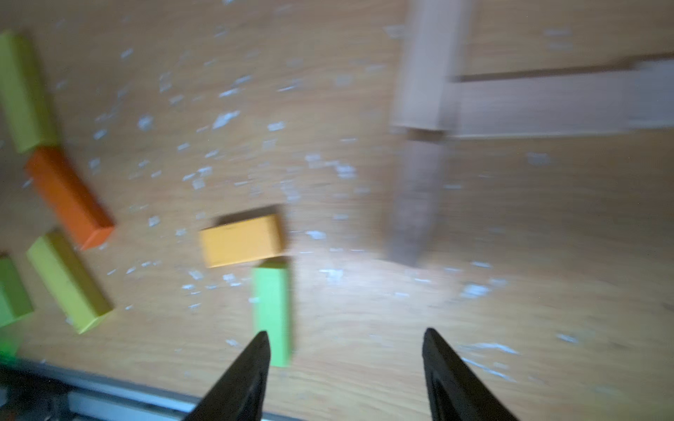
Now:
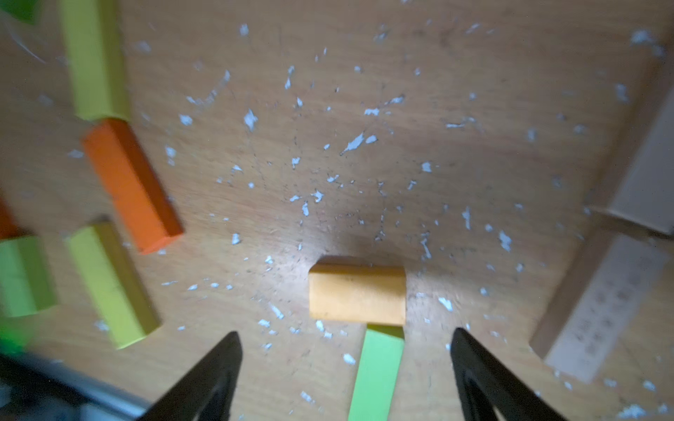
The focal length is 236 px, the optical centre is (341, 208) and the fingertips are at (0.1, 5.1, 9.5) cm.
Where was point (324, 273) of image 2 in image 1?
[211, 228]
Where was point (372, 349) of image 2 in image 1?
[261, 283]
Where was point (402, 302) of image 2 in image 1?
[274, 238]
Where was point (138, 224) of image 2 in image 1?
[75, 225]
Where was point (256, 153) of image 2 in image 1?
[153, 148]
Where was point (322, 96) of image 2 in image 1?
[189, 90]
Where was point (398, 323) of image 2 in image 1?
[274, 256]
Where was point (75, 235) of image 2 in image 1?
[32, 246]
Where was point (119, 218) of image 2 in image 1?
[67, 227]
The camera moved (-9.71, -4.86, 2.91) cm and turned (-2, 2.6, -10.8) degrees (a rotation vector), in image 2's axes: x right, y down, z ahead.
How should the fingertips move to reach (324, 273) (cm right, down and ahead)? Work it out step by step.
Match in image 1: (211, 228)
Lens distortion: small
Corrected for the turn = (211, 228) rotated by (2, -2.6, 10.8) degrees = (196, 194)
Disparity in x = 196 − 324 = -128 px
Pixels from centre = 196 − 341 = -145 px
Depth = (focal length × move right − pixels from centre × move ahead) ÷ disparity = (236 × (-9.71) − (-145) × 2.91) ÷ (-128) = (-2291.56 − (-421.95)) ÷ (-128) = -1869.61 ÷ (-128) = 14.6 cm
Right of the camera ≈ -1.0 cm
Down from the camera ≈ 3.8 cm
From the fingertips = (right, down, depth) − fingertips = (-1.0, 3.8, 14.6) − (0.1, 5.1, 9.5) = (-1.1, -1.3, 5.1) cm
If I closed now, would that point be between the fingertips? no
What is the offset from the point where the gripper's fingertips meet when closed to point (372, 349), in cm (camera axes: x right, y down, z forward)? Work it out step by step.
Match in image 1: (261, 283)
Lens distortion: small
Corrected for the turn = (261, 283) rotated by (2, -2.6, 10.8) degrees = (238, 258)
Disparity in x = 238 − 372 = -134 px
Pixels from centre = 238 − 341 = -103 px
Depth = (focal length × move right − pixels from centre × move ahead) ÷ disparity = (236 × (-9.71) − (-103) × 2.91) ÷ (-134) = (-2291.56 − (-299.73)) ÷ (-134) = -1991.83 ÷ (-134) = 14.9 cm
Right of the camera ≈ 2.0 cm
Down from the camera ≈ 8.3 cm
From the fingertips = (right, down, depth) − fingertips = (2.0, 8.3, 14.9) − (0.1, 5.1, 9.5) = (1.9, 3.2, 5.4) cm
If I closed now, would that point be between the fingertips? no
